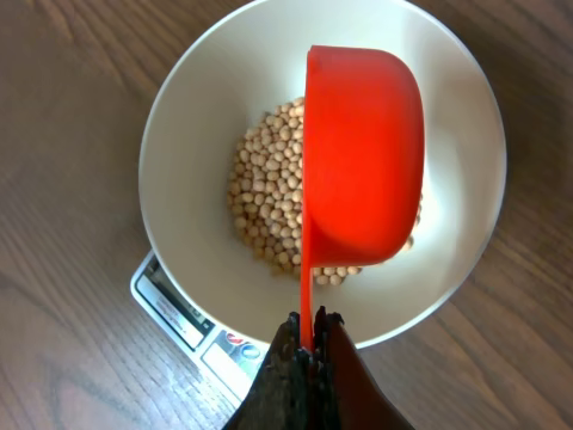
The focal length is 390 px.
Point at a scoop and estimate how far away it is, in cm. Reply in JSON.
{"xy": [363, 114], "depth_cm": 9.3}
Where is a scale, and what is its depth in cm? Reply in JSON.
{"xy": [227, 357], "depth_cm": 26.3}
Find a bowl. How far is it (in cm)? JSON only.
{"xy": [238, 73], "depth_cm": 21.6}
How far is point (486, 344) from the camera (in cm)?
24.2
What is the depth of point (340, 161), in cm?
9.2
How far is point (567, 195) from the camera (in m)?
0.239
